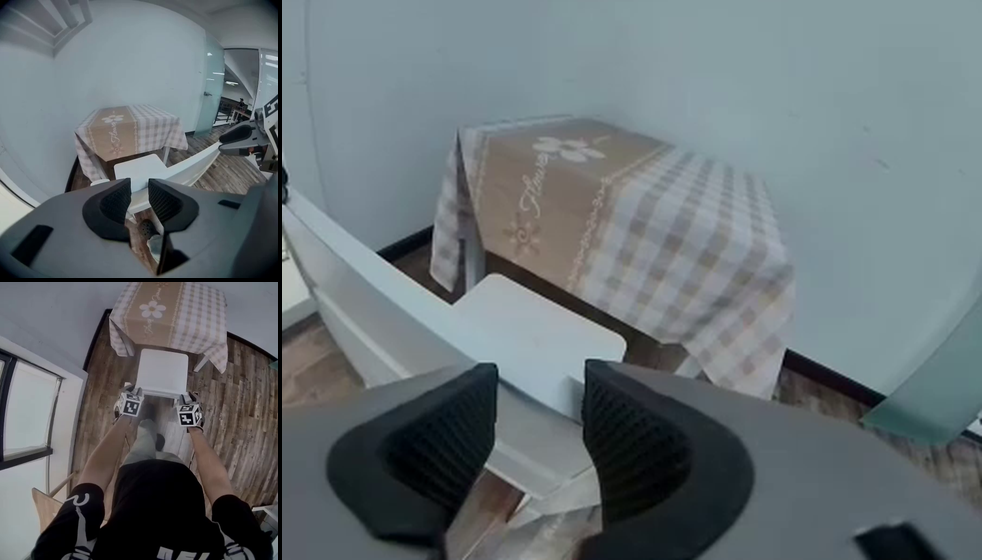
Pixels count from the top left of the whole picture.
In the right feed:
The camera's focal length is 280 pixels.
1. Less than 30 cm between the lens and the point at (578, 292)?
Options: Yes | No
No
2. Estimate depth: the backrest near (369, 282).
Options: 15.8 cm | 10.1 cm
10.1 cm
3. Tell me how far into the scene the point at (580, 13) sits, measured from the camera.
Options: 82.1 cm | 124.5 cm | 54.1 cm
82.1 cm
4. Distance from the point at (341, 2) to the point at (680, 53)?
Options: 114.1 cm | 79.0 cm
114.1 cm
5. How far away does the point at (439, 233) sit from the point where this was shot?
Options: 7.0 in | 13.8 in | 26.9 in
26.9 in
